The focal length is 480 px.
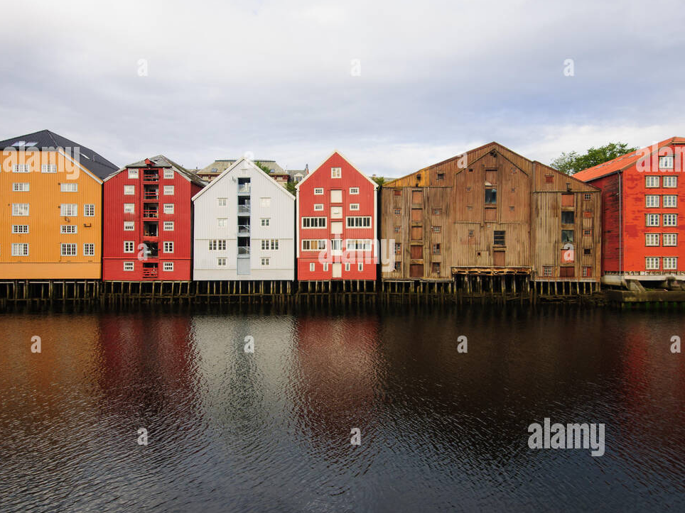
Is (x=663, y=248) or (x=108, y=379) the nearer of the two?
(x=108, y=379)

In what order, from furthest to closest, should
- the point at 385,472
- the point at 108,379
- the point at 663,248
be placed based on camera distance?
1. the point at 663,248
2. the point at 108,379
3. the point at 385,472

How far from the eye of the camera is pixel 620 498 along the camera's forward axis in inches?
435

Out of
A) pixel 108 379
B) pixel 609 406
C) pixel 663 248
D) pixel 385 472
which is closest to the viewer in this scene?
pixel 385 472

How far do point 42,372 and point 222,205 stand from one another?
33.9 m

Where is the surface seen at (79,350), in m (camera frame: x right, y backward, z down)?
(-15.35, -27.96, 5.52)

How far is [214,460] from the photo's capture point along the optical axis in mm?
13223

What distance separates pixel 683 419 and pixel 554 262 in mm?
40353

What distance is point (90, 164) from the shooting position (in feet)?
196

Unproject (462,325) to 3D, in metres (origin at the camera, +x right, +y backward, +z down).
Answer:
(9.66, -37.69, 5.57)

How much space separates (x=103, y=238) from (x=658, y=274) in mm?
62341

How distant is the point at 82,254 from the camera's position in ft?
178

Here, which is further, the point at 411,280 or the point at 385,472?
the point at 411,280

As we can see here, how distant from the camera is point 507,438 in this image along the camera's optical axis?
14482 millimetres

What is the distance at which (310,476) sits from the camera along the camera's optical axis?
12.2m

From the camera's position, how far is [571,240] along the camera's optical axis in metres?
54.5

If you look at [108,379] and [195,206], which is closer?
[108,379]

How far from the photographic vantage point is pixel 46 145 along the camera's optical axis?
56.2 meters

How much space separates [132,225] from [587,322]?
156 feet

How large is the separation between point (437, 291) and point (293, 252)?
1703 cm

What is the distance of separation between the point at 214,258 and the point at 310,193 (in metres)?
13.2

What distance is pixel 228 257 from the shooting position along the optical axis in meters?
54.6

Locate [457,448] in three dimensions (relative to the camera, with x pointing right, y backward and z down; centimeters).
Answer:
(345, -1381, 578)
